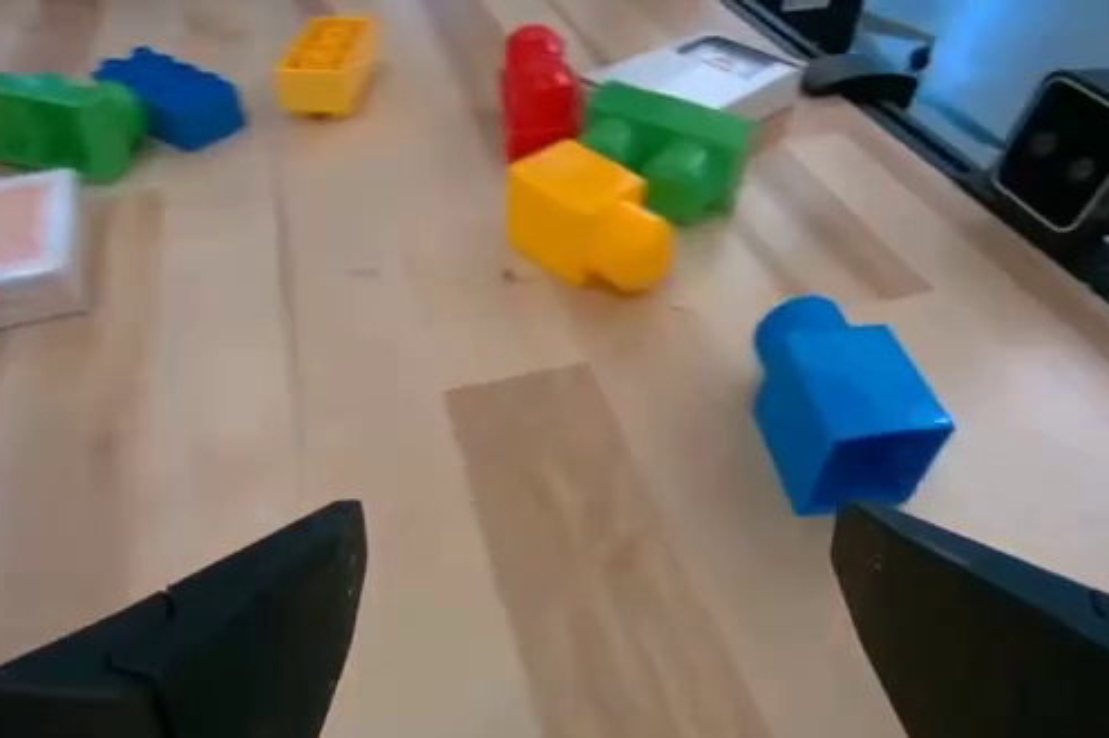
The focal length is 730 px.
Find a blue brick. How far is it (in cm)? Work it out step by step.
Position in the image: (848, 412)
Opposite edges: (760, 435), (920, 371)
Apparent span = √((920 − 760)² + (435 − 371)²) = 172 px
Physical span ≈ 4.4 cm
Distance from the camera = focal length × physical span ÷ apparent span = 730 × 4.4 ÷ 172 = 18.7 cm
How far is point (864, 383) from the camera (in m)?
0.180
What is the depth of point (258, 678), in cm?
7.3
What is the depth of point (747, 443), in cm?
20.8
